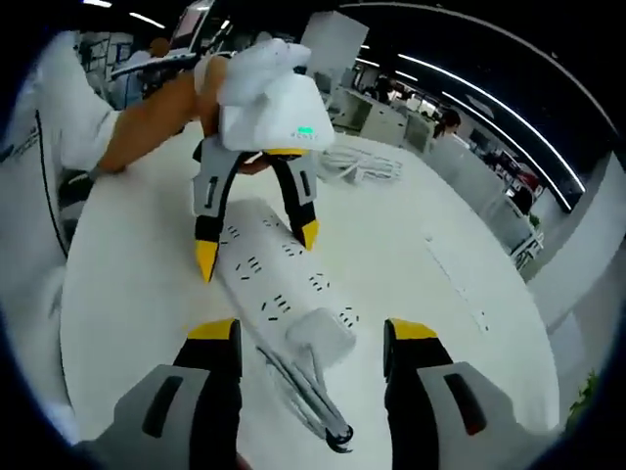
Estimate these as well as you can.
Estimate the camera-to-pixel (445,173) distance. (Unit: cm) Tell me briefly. I'd estimate 98 cm.
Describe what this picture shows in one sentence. In an office, a hand-held gripper with yellow-tipped fingers straddles a white power strip on a white table, with a white plug and cable at the strip's near end and my own gripper's jaws in the foreground.
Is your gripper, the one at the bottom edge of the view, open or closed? My gripper is open.
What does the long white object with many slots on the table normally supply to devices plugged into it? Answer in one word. Electricity
